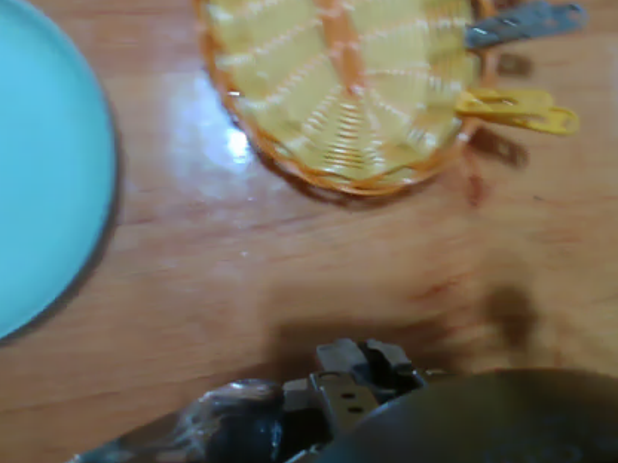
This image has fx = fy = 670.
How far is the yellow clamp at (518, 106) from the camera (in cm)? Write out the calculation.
Real span ≈ 1.7 cm
Opposite edges: (515, 125), (522, 89)
Apparent span = √((522 - 515)² + (125 - 89)²) = 37 px
Depth = focal length × real span / apparent span = 670 × 1.7 / 37 = 30.8 cm
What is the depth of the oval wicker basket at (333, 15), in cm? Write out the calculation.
Real span ≈ 14.4 cm
Opposite edges: (208, 67), (495, 67)
Apparent span = 495 - 208 = 287 px
Depth = focal length × real span / apparent span = 670 × 14.4 / 287 = 33.6 cm
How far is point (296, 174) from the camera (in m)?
0.335
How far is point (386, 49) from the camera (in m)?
0.337
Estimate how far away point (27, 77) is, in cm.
34.5
